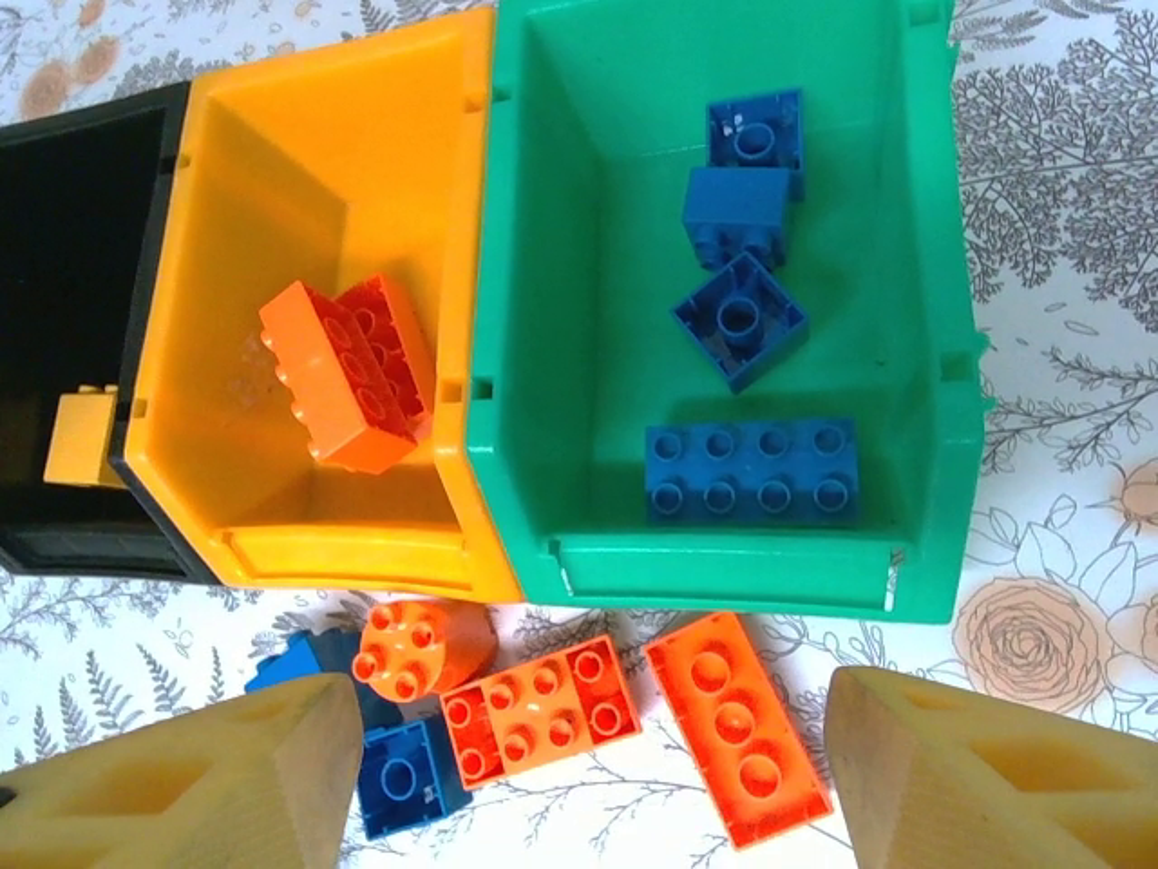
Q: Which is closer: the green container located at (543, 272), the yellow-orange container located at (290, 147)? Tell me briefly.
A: The green container, by the look of it.
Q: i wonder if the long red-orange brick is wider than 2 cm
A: Yes.
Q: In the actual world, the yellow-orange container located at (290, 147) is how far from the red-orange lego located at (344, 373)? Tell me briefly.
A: Estimated: 10.3 cm.
